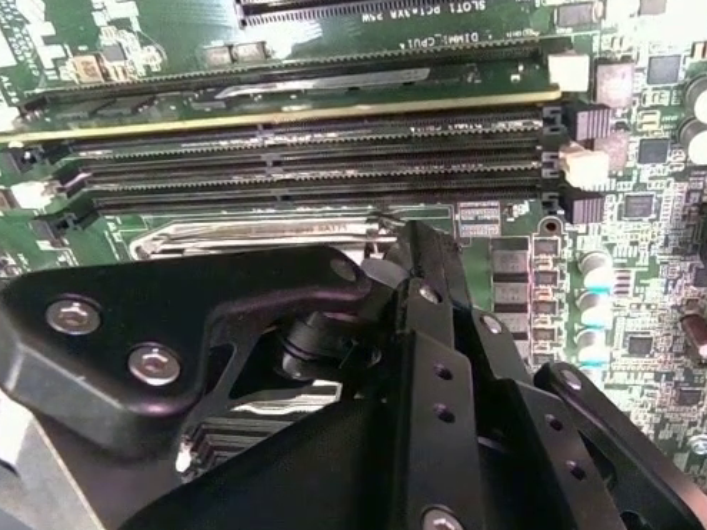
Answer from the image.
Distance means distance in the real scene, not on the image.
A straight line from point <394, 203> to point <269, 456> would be 98 mm long.
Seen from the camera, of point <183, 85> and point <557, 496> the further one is point <183, 85>.
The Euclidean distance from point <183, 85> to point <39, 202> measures 55 mm.
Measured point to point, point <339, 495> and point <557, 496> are 31 mm apart.
